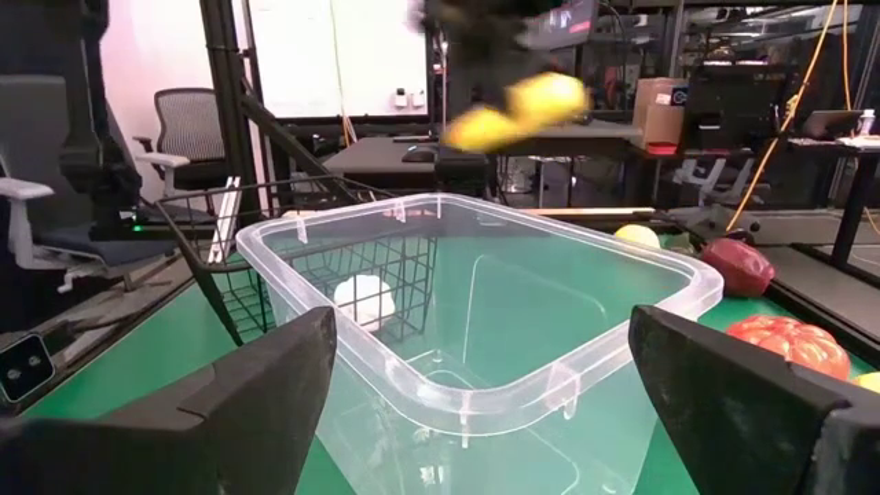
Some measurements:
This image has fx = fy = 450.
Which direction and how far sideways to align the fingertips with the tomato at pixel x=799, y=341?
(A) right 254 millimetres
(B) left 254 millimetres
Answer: A
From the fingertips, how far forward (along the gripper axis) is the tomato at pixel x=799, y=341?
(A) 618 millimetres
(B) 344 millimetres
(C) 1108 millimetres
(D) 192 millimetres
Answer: D
